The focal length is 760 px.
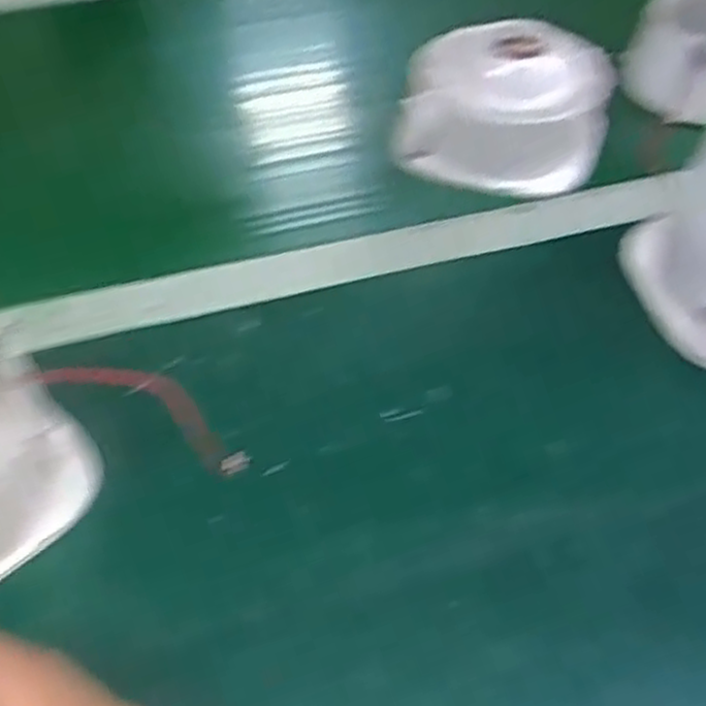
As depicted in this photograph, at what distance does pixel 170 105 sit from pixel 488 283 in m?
0.502

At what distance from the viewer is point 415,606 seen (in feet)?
1.145

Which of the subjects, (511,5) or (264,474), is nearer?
(264,474)

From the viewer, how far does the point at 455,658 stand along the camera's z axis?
13.26 inches

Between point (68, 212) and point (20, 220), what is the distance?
0.049m

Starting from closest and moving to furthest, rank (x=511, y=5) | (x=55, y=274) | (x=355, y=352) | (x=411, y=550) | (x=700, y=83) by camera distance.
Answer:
(x=411, y=550) < (x=355, y=352) < (x=700, y=83) < (x=55, y=274) < (x=511, y=5)

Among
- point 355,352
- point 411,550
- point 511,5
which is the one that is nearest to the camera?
point 411,550

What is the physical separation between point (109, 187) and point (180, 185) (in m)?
0.076

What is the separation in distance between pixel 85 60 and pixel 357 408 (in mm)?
539

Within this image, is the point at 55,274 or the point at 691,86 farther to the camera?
the point at 55,274

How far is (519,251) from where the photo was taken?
49.1cm

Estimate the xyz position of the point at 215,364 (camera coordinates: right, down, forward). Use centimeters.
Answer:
(-8.0, 1.0, 44.4)

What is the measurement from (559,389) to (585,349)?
1.29 inches

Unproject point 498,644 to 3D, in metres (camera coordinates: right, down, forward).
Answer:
(0.069, 0.138, 0.341)

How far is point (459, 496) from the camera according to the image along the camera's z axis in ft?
1.271

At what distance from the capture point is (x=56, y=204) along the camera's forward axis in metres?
0.800

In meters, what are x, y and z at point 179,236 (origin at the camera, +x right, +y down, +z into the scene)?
(-0.193, -0.120, 0.871)

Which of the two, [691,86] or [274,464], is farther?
[691,86]

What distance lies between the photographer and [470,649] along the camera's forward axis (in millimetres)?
339

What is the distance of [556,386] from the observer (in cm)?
43.5

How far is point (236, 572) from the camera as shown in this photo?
0.351 m

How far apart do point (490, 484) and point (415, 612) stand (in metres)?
0.082

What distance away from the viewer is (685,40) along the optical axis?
2.032ft
